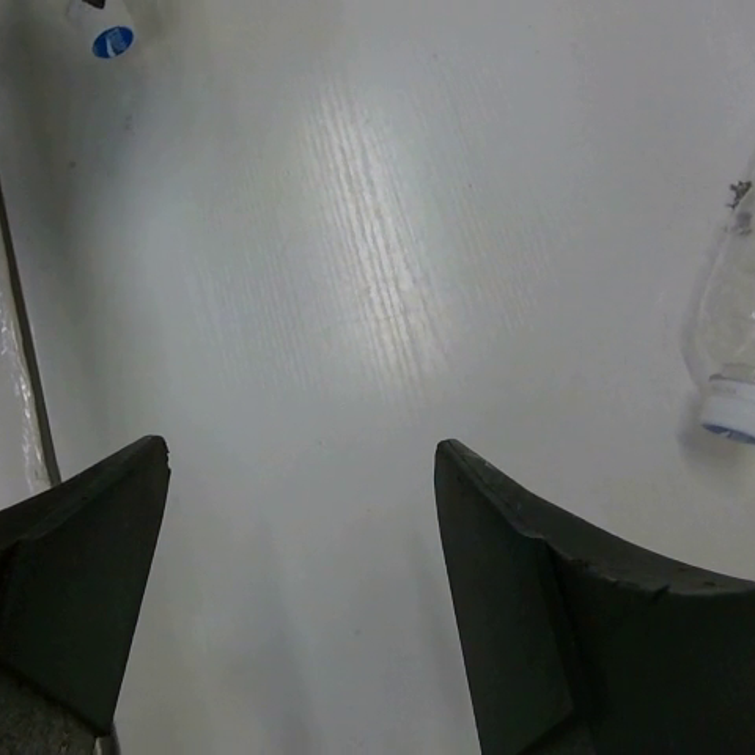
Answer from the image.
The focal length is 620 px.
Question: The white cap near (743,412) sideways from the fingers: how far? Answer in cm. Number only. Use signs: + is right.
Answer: 18.8

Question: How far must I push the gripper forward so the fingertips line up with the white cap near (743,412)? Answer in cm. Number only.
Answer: 7.8

